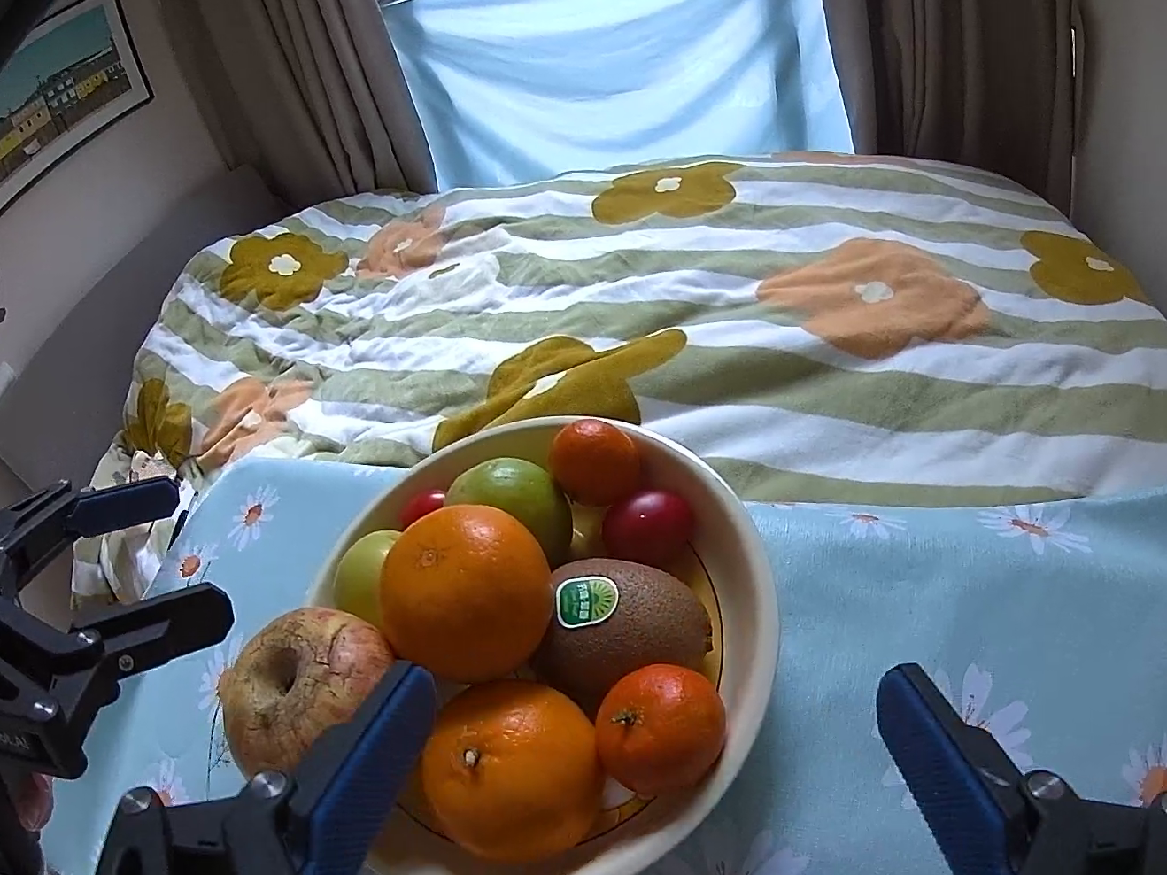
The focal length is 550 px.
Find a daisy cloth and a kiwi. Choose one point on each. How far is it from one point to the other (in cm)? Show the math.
Daisy cloth: at (1109, 634), depth ≈ 16.1 cm
Kiwi: at (603, 634), depth ≈ 16.7 cm
Offset in the image plane ≈ 20.4 cm
Depth offset = 16.7 - 16.1 = 0.6 cm
Straight-line distance = sqrt(offset in the image plane^2 + depth offset^2) = sqrt(20.4^2 + 0.6^2) = 20.4 cm
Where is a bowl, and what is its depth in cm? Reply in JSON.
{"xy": [726, 562], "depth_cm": 19.5}
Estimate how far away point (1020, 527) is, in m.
0.214
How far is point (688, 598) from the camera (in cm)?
18.0
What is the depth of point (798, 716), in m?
0.178
